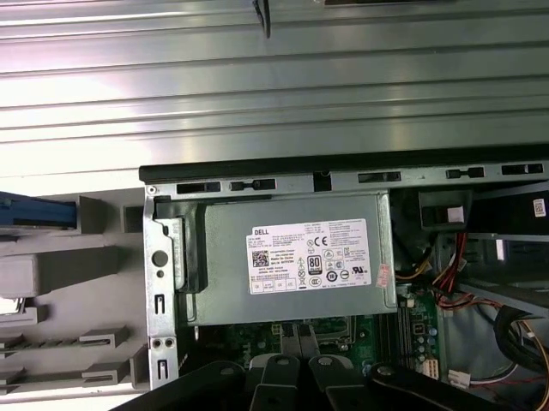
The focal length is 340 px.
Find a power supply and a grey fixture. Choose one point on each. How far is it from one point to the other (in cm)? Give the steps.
Power supply: at (300, 258), depth ≈ 21.5 cm
Grey fixture: at (69, 274), depth ≈ 27.0 cm
Difference across the image ≈ 18.2 cm
Depth difference = 27.0 - 21.5 = 5.5 cm
Distance = √(difference across the image² + depth difference²) = √(18.2² + 5.5²) = 19.0 cm
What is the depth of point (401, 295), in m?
0.349
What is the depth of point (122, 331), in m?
0.351
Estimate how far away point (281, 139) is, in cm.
37.9
